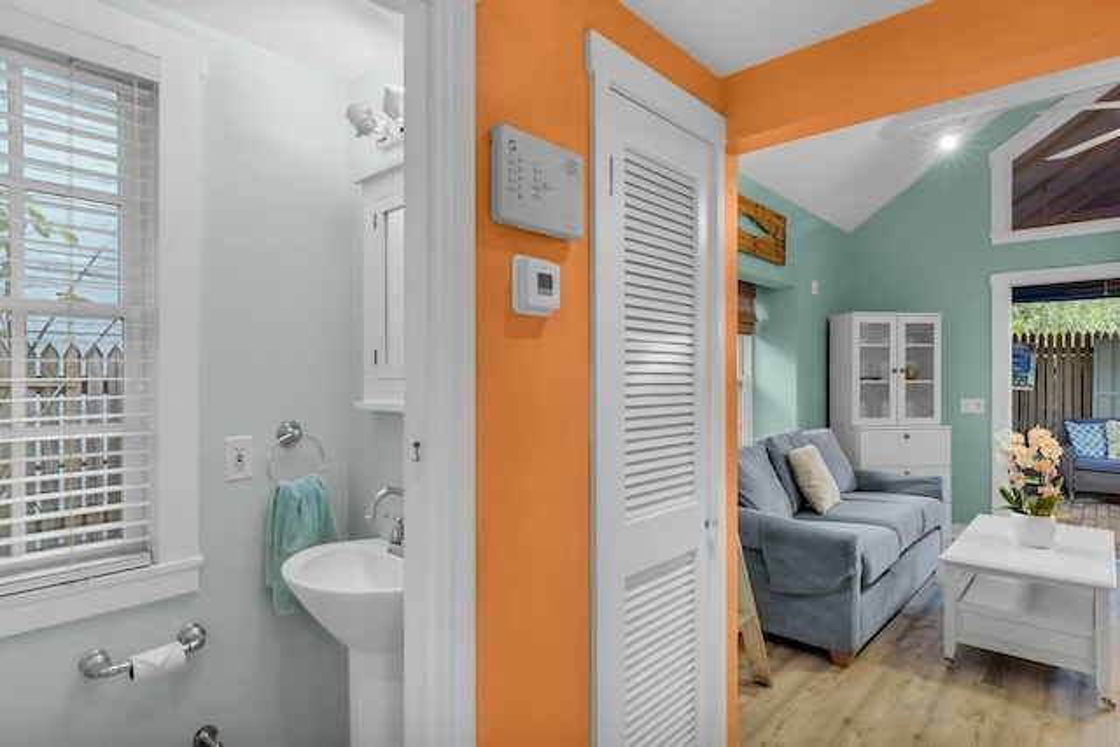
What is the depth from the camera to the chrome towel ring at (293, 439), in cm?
202.7
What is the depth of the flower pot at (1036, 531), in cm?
306.2
